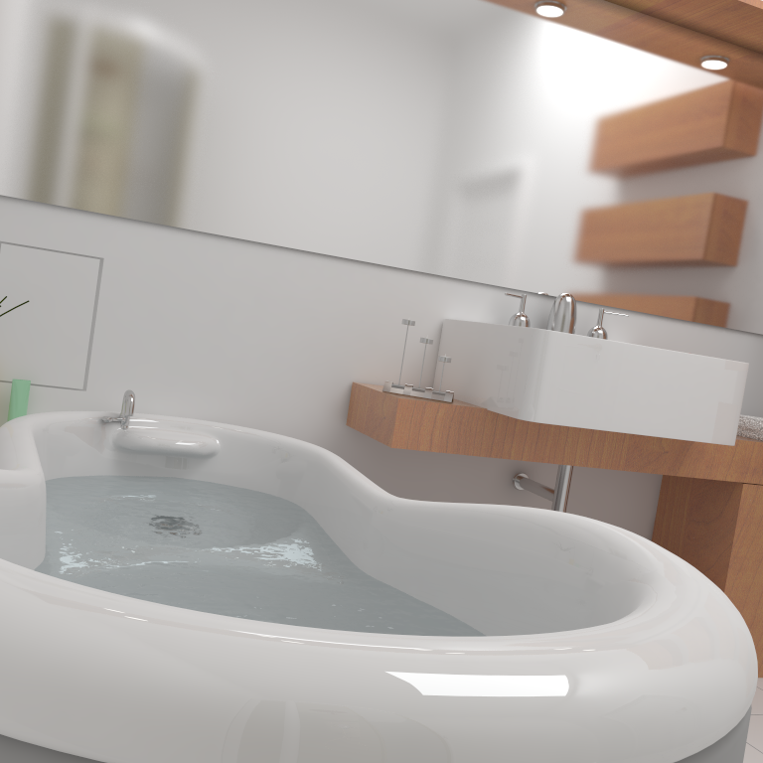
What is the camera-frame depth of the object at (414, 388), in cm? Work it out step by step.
Edge pixels: (412, 320), (412, 396)
Actual size across the view ~ 19.8 cm
Size in the image = 396 - 320 = 76 px
Focal length ~ 880 px
Distance = focal length * actual size / size in the image = 880 * 19.8 / 76 = 229.3 cm
